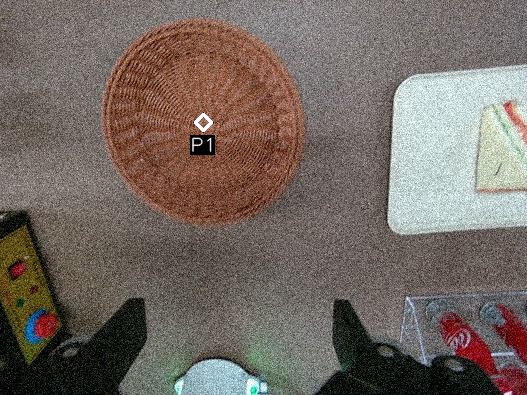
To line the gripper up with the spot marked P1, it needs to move 8.2 cm to the left.
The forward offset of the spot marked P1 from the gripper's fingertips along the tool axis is 35.9 cm.
